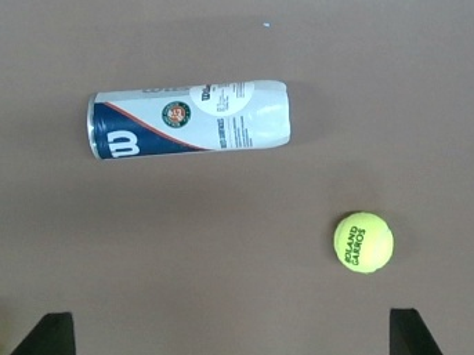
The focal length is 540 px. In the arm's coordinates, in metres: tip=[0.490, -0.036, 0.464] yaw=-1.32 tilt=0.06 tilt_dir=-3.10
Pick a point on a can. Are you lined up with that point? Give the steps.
Can: pixel (232, 115)
Where the gripper would land: (258, 115)
Error right in the picture ≈ -0.028 m
Error up in the picture ≈ 0.001 m
Picture right, in the arm's axes = (cos(yaw), sin(yaw)) = (cos(-1.32), sin(-1.32)) = (0.248, -0.969)
Picture up, in the arm's axes = (-sin(yaw), cos(yaw)) = (0.969, 0.248)
Move = error right × picture right + error up × picture up = -0.028 × (0.248, -0.969) + 0.001 × (0.969, 0.248) = (-0.006, 0.027) m
Target = tip + move = (0.490, -0.036) + (-0.006, 0.027) = (0.484, -0.009) m
Length of the move = √((-0.006)² + 0.027²) = 0.028 m
Lined up (within 0.02 m)? 0.028 ≥ 0.02, so no
